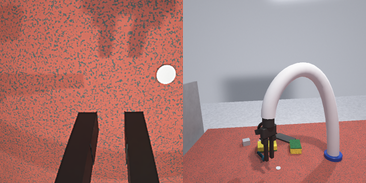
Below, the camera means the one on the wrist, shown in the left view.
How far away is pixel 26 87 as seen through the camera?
0.21 meters

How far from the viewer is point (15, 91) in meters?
0.21

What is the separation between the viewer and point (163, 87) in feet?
0.57

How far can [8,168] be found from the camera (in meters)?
0.32

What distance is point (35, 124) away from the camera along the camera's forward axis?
23.5 cm

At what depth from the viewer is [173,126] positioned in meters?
0.20

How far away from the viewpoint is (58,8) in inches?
6.18

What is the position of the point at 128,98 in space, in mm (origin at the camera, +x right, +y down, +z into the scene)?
(44, 9, 188)

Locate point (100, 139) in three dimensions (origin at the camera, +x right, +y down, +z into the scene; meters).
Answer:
(0.012, 0.068, 0.224)

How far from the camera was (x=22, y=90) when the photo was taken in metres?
0.21

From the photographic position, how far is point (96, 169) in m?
0.26

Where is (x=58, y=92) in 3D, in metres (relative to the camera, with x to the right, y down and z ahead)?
(-0.041, 0.002, 0.202)
